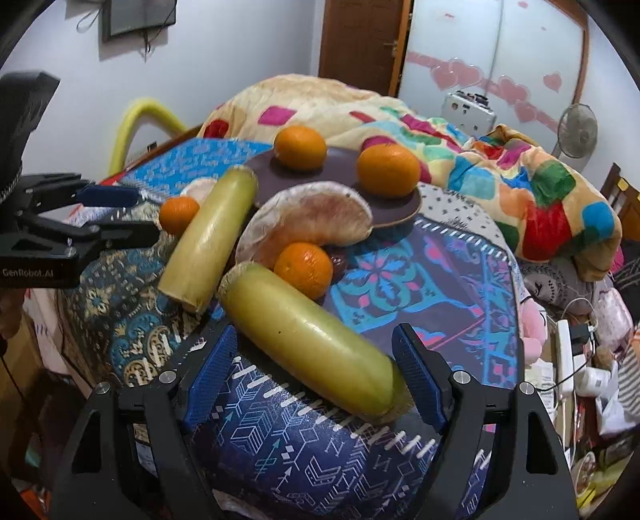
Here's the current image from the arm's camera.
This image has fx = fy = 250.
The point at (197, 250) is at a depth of 132 millimeters.
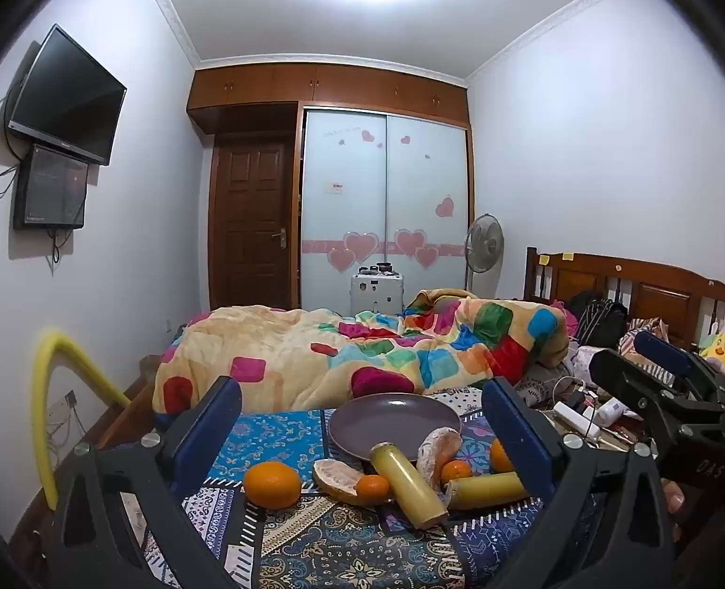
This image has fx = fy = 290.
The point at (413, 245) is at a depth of 2344 millimeters.
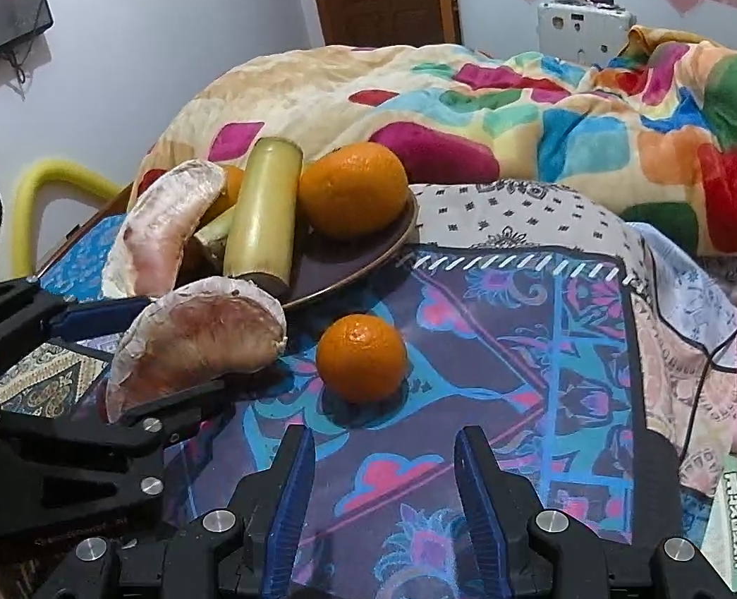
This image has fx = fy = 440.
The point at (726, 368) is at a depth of 307 millimeters.
